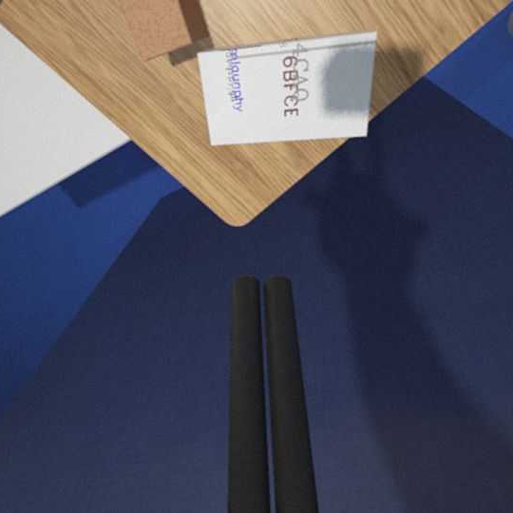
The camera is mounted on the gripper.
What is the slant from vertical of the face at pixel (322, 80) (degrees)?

About 90°.

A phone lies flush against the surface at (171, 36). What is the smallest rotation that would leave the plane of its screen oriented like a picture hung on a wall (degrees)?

About 90°.

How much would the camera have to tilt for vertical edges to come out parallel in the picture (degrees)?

About 53°.

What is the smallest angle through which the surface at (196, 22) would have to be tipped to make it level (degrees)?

About 90°.

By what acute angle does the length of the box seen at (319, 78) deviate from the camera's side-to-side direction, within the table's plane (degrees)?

About 4°.

